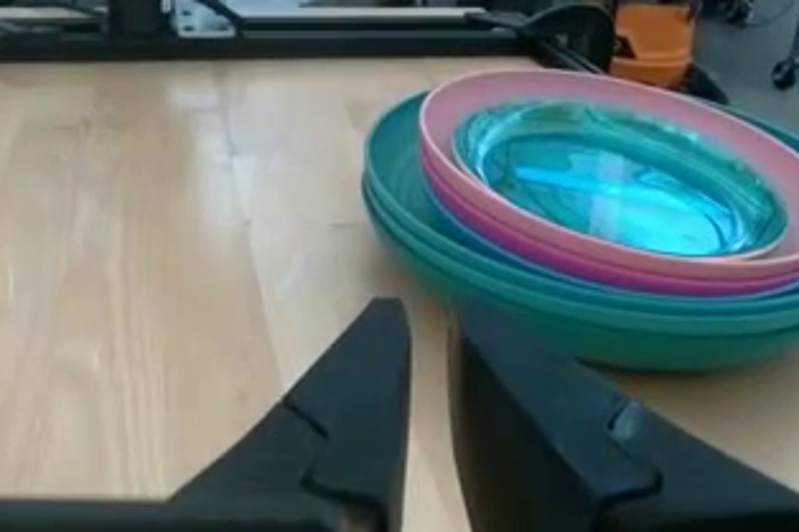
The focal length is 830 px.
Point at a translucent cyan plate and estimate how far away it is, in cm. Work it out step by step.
Position in the image: (619, 184)
Edge pixels: (458, 128), (784, 226)
Apparent size = sqrt((784 - 458)**2 + (226 - 128)**2) = 340 px
Physical size ~ 15.7 cm
Distance = focal length * physical size / apparent size = 830 * 15.7 / 340 = 38.3 cm
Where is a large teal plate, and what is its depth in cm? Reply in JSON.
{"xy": [619, 324], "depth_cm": 32.1}
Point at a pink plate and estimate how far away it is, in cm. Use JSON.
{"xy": [673, 266], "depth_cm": 31.5}
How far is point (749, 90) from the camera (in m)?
3.46
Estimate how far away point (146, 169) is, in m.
0.52
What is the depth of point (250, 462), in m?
0.06
